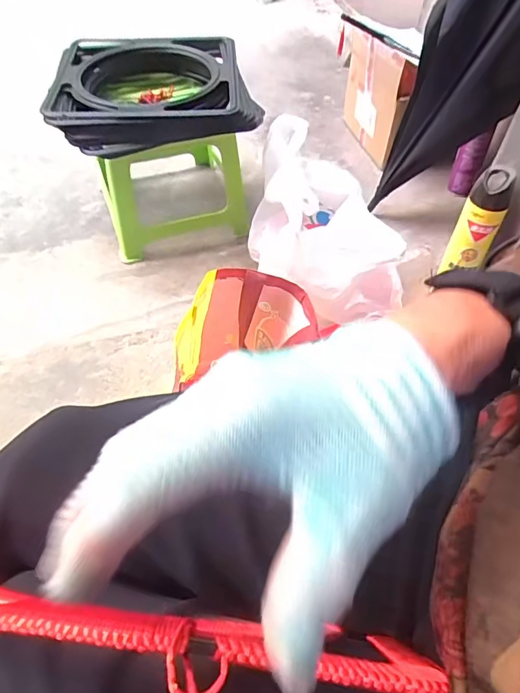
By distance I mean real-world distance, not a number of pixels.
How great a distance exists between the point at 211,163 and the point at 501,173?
2.407 ft

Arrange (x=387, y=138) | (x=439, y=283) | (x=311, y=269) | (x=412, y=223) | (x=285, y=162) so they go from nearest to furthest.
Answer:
1. (x=439, y=283)
2. (x=311, y=269)
3. (x=285, y=162)
4. (x=412, y=223)
5. (x=387, y=138)

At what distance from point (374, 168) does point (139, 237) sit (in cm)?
63.8

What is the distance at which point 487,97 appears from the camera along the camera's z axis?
0.86 metres

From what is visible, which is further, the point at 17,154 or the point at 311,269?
the point at 17,154

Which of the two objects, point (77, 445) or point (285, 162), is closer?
point (77, 445)

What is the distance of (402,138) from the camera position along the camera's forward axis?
1.00 metres

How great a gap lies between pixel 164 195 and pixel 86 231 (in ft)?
0.76

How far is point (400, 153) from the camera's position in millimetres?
1031

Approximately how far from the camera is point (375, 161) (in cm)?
125.8

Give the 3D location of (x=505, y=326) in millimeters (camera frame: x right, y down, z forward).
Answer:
(108, -9, 205)

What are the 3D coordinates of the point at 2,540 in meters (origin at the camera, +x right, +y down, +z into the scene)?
(-0.180, 0.135, 0.326)

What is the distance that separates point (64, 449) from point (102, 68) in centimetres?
95.4

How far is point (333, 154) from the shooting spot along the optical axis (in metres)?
1.28

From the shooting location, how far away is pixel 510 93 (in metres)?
0.85

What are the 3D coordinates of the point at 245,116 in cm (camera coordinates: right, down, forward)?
(-2.4, -39.0, 79.3)

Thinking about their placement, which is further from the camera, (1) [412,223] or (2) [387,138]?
(2) [387,138]

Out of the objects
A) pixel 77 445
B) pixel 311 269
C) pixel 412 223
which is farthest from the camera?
pixel 412 223

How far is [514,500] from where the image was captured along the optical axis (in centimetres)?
21.2

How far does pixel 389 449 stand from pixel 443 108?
0.93m

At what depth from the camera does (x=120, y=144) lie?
0.79 m

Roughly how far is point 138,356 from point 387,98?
2.769ft

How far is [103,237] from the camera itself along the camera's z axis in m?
1.07
